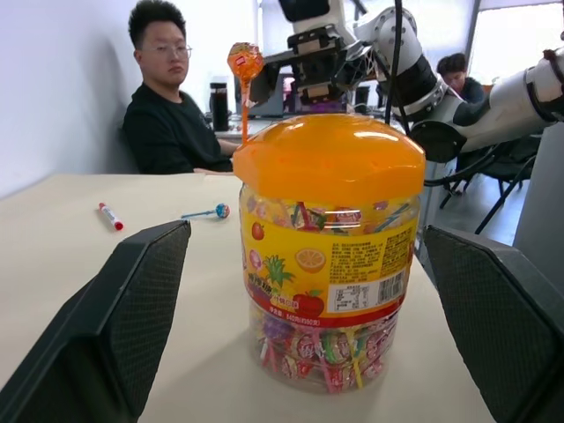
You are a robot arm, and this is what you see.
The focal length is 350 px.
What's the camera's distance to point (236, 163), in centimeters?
21.8 centimeters

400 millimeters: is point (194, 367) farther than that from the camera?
no

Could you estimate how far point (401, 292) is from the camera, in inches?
8.9 inches

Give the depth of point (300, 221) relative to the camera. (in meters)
0.190 meters

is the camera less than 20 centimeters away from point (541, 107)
no

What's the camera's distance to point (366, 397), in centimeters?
24.6 centimeters

